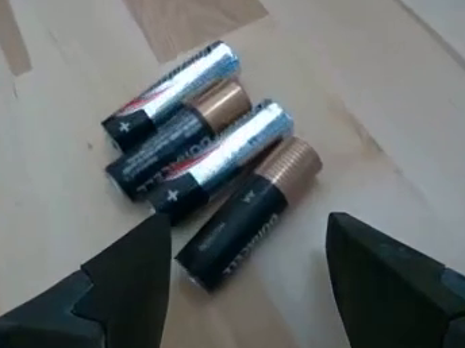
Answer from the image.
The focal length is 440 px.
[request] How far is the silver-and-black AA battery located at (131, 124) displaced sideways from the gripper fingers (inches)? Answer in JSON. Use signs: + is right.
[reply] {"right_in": -1.3}
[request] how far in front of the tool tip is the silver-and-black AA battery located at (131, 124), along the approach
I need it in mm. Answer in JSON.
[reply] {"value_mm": 36}
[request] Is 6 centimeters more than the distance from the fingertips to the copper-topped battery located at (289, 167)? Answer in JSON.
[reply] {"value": true}
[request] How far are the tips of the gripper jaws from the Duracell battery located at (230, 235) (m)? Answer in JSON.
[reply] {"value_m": 0.008}
